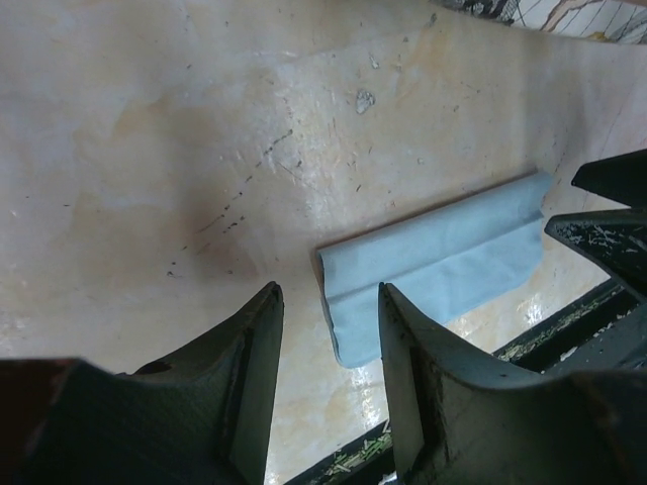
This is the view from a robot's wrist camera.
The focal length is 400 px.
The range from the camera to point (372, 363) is 0.198 metres.
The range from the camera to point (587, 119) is 0.219 metres.
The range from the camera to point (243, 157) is 0.139 metres.
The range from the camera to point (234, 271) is 0.150 metres.
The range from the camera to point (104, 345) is 0.136 metres.
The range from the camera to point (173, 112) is 0.125 metres.
